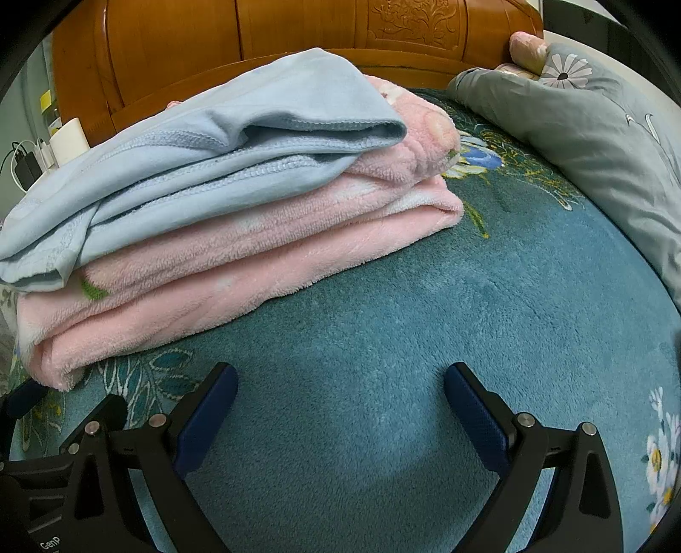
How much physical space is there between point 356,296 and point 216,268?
58mm

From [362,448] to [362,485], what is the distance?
0.49 inches

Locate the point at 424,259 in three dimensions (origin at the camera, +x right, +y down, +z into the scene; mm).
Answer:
(41, -16, 121)

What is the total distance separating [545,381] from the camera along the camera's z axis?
0.253 feet

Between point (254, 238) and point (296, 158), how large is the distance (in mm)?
31

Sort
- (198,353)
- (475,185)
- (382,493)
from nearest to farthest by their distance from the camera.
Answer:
(382,493) < (198,353) < (475,185)

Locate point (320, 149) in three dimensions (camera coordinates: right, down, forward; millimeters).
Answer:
(-6, -46, 74)

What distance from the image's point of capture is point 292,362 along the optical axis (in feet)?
0.299

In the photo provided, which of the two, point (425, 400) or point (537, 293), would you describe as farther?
point (537, 293)

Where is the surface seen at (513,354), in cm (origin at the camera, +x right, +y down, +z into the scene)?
(7.1, 2.5, 8.7)

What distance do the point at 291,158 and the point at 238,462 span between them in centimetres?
9.9

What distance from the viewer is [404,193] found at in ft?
0.352

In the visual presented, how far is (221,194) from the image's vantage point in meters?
0.068

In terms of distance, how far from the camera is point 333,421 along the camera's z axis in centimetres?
7.7

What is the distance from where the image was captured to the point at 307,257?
4.16 inches

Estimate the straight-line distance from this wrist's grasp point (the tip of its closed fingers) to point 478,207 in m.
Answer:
0.133

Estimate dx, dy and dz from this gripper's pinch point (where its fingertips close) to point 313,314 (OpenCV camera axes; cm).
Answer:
(-1.1, -2.8, -2.5)

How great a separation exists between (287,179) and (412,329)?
0.070 metres

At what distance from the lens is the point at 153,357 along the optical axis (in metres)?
0.091

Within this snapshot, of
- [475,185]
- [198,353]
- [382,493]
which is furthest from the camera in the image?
[475,185]

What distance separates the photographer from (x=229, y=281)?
9.6 centimetres

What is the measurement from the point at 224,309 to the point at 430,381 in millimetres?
84

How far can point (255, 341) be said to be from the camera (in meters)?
0.097

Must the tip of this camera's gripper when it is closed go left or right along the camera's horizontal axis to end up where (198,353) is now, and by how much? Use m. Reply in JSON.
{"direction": "left", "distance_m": 0.058}

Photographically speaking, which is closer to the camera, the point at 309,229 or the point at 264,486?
the point at 264,486

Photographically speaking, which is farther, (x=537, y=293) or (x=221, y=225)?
(x=537, y=293)

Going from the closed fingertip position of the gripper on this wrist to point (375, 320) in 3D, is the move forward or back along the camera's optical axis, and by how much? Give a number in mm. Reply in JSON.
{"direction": "back", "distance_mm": 28}
